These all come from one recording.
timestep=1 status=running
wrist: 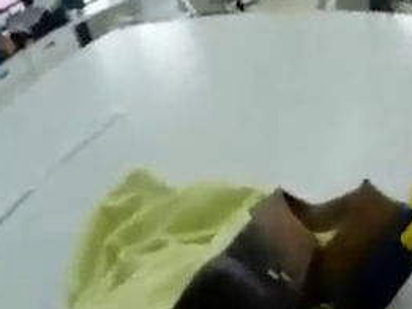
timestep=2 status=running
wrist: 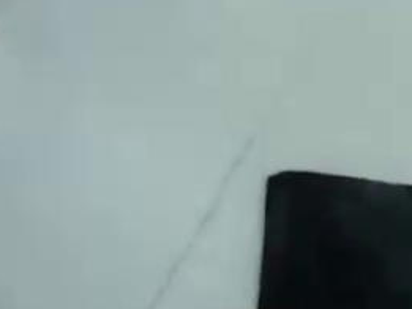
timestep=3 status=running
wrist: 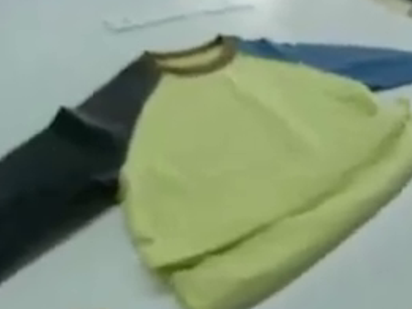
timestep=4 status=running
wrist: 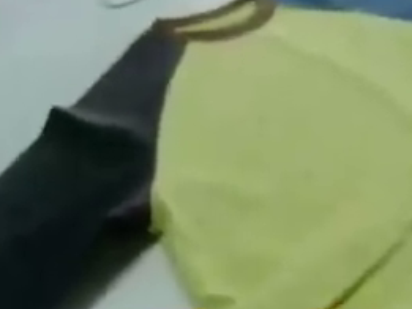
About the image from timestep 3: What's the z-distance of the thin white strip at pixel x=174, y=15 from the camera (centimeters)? 56.0 cm.
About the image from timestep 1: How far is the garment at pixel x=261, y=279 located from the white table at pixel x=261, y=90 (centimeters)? It's about 31.1 cm.
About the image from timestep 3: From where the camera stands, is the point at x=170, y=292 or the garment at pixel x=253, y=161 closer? That's the point at x=170, y=292.
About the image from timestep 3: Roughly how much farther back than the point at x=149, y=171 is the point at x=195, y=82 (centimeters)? The point at x=195, y=82 is farther by 10.7 cm.
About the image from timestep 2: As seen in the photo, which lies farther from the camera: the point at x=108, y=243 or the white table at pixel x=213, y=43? It would be the white table at pixel x=213, y=43.
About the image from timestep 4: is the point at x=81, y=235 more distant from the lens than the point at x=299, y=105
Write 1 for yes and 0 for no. 0
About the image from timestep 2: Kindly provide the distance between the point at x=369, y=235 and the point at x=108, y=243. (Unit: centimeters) approx 12.0 cm
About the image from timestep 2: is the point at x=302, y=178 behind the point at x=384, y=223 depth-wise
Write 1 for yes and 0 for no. 1
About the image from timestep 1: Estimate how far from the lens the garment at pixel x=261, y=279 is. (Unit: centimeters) I'd say 11.8 cm.
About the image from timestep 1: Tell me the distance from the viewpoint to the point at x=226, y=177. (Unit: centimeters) I'd estimate 28.7 cm.
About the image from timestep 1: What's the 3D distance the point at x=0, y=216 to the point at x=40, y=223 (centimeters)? Close to 8.6 cm.
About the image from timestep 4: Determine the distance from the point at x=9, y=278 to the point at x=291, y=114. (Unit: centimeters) Estimated: 20.3 cm.
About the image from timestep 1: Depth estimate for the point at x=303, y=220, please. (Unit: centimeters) Close to 14.4 cm.
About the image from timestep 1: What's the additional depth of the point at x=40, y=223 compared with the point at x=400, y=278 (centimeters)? 20.4 cm behind.
